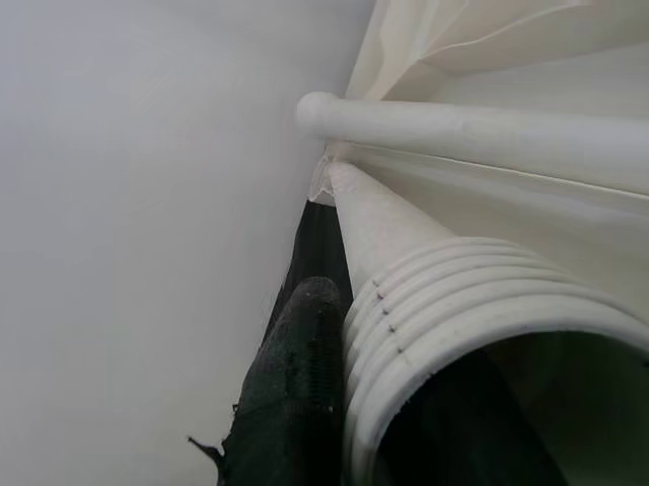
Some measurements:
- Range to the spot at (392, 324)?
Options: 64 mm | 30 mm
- 64 mm
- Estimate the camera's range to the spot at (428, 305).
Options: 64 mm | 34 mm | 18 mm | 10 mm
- 64 mm
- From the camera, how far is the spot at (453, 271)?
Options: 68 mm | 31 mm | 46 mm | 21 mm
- 68 mm
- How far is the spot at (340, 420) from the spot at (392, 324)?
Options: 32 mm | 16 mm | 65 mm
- 16 mm
